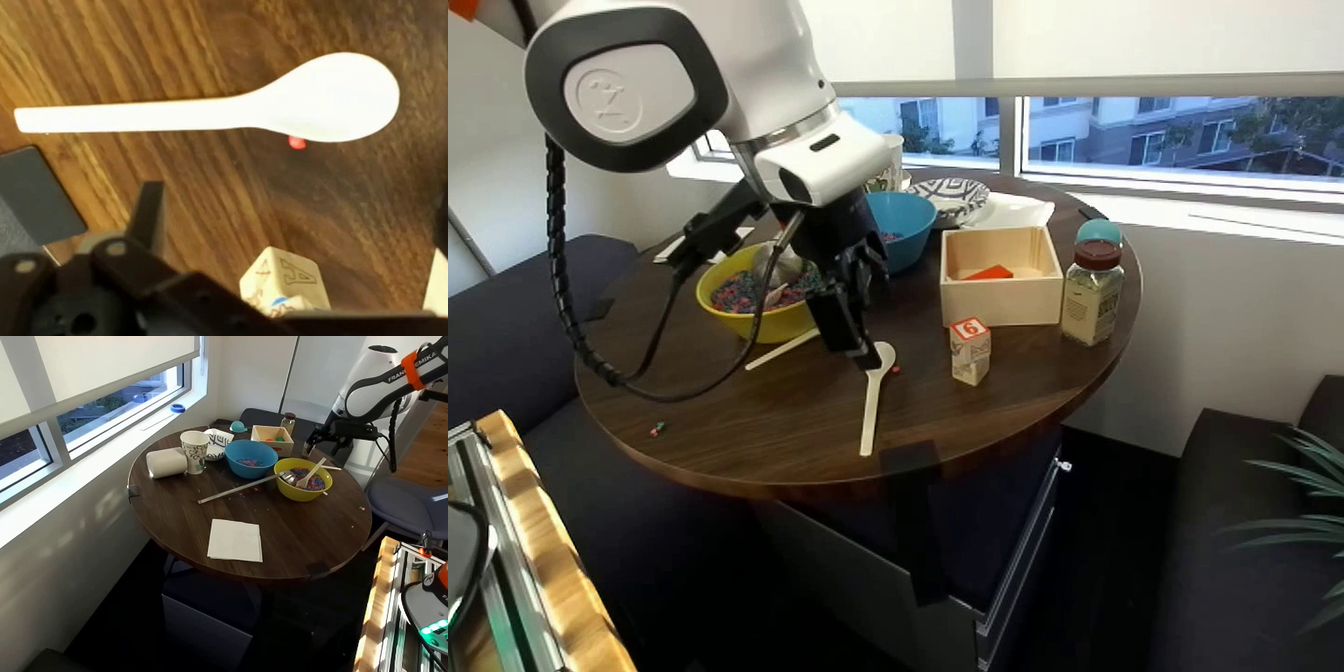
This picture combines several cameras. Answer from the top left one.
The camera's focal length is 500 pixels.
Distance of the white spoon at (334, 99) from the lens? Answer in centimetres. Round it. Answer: 19 cm or so.
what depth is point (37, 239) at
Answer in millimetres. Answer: 232 mm from the camera.
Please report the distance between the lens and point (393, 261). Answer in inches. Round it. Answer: 10 in.
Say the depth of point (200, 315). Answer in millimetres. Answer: Maybe 87 mm.
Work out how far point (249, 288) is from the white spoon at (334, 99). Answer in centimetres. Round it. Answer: Around 10 cm, point to point.
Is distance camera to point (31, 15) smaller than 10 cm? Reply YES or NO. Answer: NO.
